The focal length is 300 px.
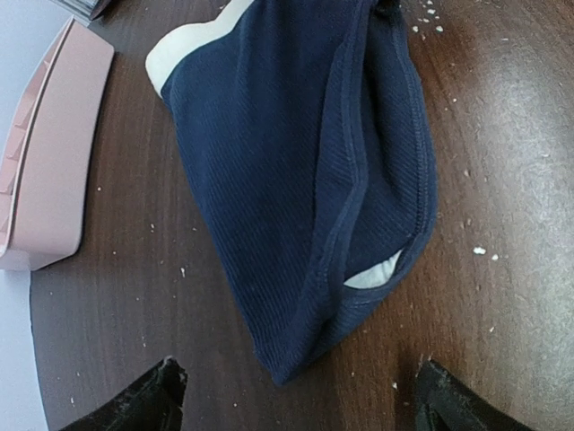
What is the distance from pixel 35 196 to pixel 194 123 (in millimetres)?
187

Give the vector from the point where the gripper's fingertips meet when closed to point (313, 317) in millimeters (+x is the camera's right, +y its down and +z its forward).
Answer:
(6, -20, 11)

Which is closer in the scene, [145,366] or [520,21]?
[520,21]

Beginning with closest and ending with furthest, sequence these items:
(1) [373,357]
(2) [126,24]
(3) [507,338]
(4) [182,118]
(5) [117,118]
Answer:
(3) [507,338]
(1) [373,357]
(4) [182,118]
(5) [117,118]
(2) [126,24]

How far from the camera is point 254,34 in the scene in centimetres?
16.2

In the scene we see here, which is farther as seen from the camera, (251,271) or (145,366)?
(145,366)

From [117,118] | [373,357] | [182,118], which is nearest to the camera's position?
[373,357]

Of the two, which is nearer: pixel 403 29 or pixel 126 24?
pixel 403 29

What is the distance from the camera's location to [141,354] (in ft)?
0.616

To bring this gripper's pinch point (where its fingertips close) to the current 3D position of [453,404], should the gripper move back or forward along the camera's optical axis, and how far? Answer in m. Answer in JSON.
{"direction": "back", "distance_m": 0.029}

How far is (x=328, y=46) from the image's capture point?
0.466ft

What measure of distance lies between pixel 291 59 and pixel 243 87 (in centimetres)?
3.1

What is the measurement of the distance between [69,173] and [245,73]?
221mm

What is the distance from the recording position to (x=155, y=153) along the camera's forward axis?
21.3 cm

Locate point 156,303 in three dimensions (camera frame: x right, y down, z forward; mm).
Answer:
(-94, 53, 186)

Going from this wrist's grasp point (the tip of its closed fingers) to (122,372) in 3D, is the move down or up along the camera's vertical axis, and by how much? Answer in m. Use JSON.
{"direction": "down", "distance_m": 0.066}

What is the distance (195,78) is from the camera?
17.2 centimetres

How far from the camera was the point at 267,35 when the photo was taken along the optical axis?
0.523 ft

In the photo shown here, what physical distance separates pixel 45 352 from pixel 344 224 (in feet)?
1.499

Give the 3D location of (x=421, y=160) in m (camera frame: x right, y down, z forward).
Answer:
(0.053, -0.027, 0.117)

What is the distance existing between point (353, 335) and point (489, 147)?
0.100 metres

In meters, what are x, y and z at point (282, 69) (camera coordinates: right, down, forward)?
(-0.007, -0.085, 0.151)

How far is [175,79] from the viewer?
0.584ft

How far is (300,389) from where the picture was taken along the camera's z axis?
130mm

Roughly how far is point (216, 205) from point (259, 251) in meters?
0.033

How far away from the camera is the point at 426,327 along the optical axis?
0.362ft

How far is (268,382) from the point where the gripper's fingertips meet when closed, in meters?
0.055
